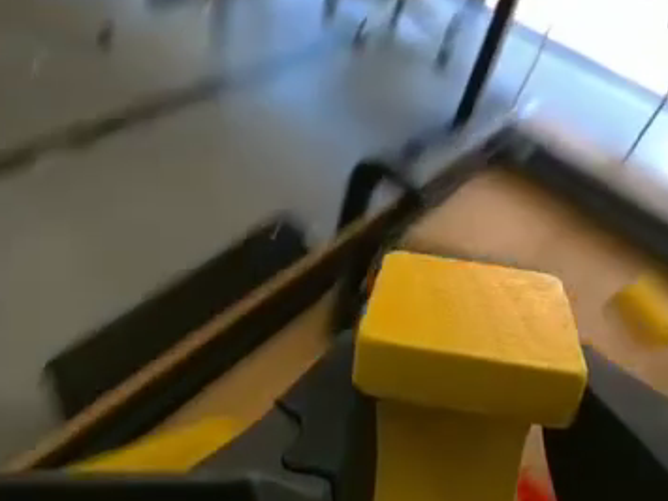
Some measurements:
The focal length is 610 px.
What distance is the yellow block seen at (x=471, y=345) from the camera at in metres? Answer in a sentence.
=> I'd say 0.082 metres.
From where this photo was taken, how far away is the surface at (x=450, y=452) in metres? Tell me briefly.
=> Looks like 0.095 metres.
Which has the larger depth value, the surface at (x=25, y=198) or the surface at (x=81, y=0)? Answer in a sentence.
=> The surface at (x=81, y=0) is the farther one.
